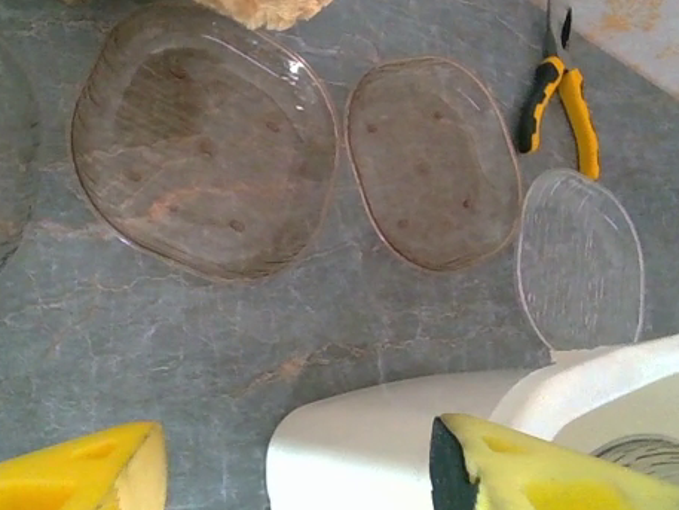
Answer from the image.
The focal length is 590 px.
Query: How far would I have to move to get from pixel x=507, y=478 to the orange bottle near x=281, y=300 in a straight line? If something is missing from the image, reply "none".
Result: none
Query: Give a pixel on the countertop, and its distance along the optical axis in cm. If something is missing from the image, reply "none".
Result: x=193, y=348, 29.6 centimetres
Query: At what distance from the camera does pixel x=345, y=9 appear?
Result: 38.7 centimetres
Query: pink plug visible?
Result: no
